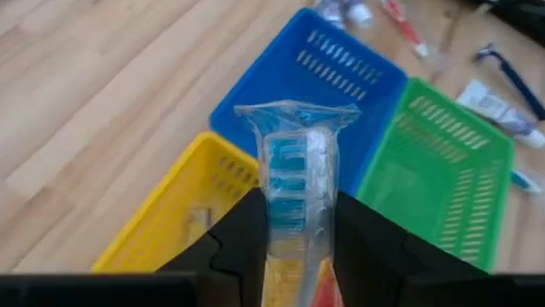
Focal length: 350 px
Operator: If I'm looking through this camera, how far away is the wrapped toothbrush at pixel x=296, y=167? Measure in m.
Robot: 0.10m
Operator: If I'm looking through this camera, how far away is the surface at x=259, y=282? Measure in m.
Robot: 0.08m
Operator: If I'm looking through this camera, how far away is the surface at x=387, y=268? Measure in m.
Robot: 0.06m
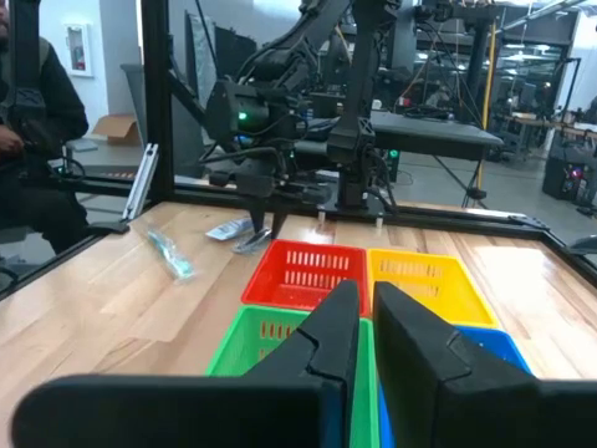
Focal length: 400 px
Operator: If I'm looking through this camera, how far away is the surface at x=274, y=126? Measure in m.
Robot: 0.56m
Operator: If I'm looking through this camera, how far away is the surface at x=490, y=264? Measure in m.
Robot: 0.60m
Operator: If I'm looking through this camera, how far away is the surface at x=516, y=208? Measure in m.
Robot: 4.00m
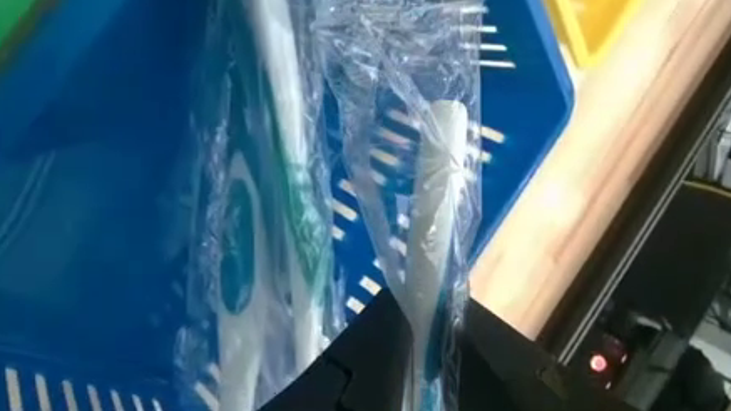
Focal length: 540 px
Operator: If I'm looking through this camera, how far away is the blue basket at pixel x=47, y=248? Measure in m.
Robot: 0.13m
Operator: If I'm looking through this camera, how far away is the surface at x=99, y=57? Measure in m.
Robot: 0.12m
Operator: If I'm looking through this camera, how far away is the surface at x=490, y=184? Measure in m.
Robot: 0.15m
